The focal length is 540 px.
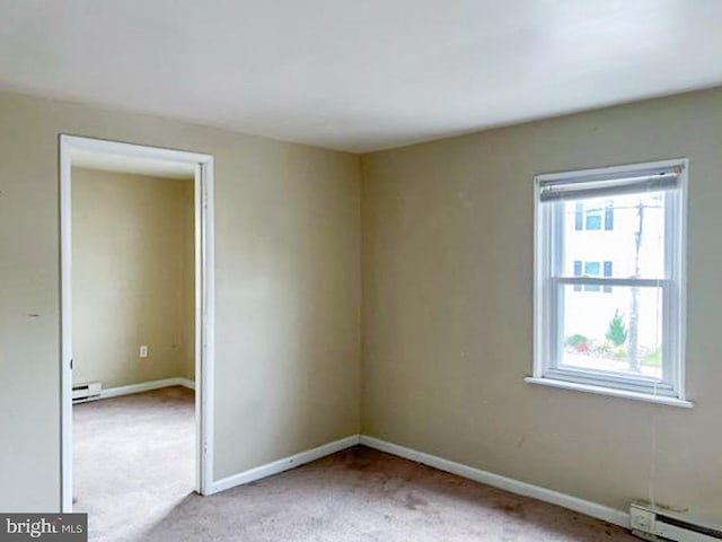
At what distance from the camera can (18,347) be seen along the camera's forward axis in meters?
2.71

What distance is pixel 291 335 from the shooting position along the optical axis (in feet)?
12.9

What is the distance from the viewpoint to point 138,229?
5.93 metres

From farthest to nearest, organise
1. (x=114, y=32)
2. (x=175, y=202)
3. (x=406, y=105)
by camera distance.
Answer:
(x=175, y=202) > (x=406, y=105) > (x=114, y=32)

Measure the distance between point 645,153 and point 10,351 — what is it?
3422mm

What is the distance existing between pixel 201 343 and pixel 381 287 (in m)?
1.45

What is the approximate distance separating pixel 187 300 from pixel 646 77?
5.19m

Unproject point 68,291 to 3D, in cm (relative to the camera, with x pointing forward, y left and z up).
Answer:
(287, 155, -11)

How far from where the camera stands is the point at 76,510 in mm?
3186

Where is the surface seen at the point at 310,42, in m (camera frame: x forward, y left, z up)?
(2.04, 0.19, 0.86)

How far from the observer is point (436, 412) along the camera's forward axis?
389cm

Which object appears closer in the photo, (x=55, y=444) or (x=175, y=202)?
(x=55, y=444)

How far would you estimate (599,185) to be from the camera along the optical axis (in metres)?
3.07

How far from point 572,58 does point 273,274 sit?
92.4 inches

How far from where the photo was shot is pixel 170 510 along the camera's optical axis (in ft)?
10.5

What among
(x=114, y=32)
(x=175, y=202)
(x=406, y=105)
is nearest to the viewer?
(x=114, y=32)

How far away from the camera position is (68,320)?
288 cm

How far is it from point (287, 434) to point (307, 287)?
3.51ft

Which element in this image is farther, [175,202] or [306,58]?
[175,202]

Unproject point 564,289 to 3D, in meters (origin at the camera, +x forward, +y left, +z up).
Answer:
(3.29, -1.24, -0.11)

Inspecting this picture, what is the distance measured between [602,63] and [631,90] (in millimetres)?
517

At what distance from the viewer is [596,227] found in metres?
3.15
